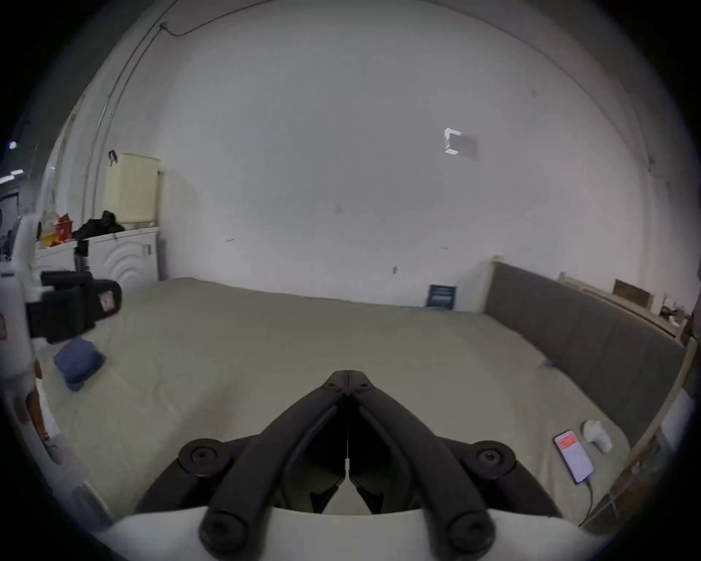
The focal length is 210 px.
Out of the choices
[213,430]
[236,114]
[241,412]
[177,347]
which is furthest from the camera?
[236,114]

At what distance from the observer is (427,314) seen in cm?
100.8

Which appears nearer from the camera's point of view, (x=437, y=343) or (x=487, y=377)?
(x=487, y=377)

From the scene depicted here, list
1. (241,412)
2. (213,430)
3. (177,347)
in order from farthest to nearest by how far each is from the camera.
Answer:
(177,347), (241,412), (213,430)

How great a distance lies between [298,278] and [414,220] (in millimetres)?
722

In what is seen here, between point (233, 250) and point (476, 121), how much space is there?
171.4 centimetres

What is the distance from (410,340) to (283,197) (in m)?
0.950

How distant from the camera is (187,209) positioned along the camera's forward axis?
1.051 m

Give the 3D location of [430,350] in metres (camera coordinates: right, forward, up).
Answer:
(0.278, 0.663, -0.240)

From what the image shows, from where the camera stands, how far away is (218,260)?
3.721 feet

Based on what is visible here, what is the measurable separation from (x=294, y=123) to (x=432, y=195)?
88.1 cm

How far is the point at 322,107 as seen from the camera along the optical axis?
89.9cm

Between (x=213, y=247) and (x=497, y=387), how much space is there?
153.1 cm

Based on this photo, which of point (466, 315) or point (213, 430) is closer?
point (213, 430)

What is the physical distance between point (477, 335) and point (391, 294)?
528 millimetres

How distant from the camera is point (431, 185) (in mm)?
1007

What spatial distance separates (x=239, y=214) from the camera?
106.5cm

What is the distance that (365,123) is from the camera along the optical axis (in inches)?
36.43

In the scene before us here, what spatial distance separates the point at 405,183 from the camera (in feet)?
3.316

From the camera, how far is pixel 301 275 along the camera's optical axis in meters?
1.146

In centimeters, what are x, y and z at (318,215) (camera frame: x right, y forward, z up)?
(-17.0, 106.4, 35.0)

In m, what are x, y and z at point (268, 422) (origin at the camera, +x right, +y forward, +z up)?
(-0.163, 0.329, -0.281)
